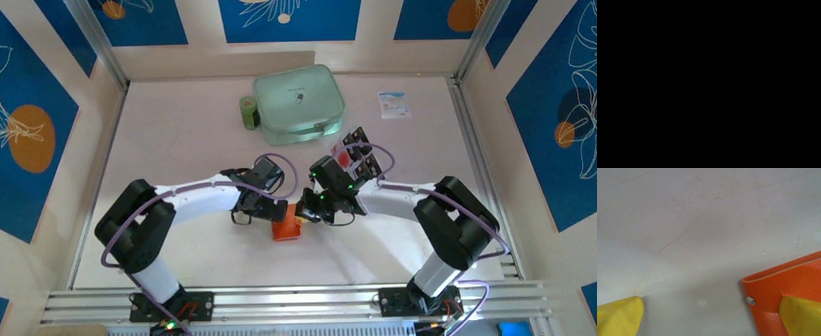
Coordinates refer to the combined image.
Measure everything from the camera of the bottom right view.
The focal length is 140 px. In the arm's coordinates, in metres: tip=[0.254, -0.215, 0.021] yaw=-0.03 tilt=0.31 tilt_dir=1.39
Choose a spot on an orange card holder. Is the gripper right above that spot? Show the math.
Orange card holder: pixel (782, 284)
Spot straight below the gripper: (711, 298)
Offset right in the picture: about 0.045 m
Offset up in the picture: about 0.014 m
Picture right, in the arm's axes = (cos(yaw), sin(yaw)) = (cos(-0.03), sin(-0.03)) = (1.000, -0.030)
Picture up, in the arm's axes = (-sin(yaw), cos(yaw)) = (0.030, 1.000)
Move = offset right * picture right + offset up * picture up = 0.045 * (1.000, -0.030) + 0.014 * (0.030, 1.000) = (0.045, 0.013) m
New position = tip + move = (0.254, -0.215) + (0.045, 0.013) = (0.299, -0.202) m
Length of the move = sqrt(0.045^2 + 0.013^2) = 0.047 m
Lined up (within 0.02 m)? 0.047 >= 0.02, so no
